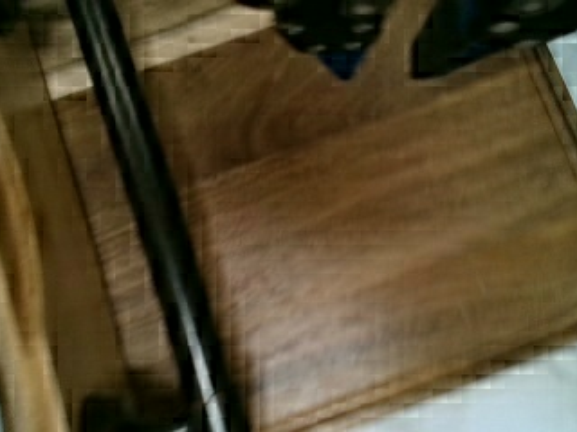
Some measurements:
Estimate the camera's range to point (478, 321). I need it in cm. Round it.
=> About 30cm
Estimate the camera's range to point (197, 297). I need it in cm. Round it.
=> About 24cm
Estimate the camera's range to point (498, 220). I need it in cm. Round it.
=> About 31cm
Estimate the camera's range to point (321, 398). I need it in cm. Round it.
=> About 30cm
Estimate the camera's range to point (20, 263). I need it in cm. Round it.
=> About 21cm
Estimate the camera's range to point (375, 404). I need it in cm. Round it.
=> About 29cm
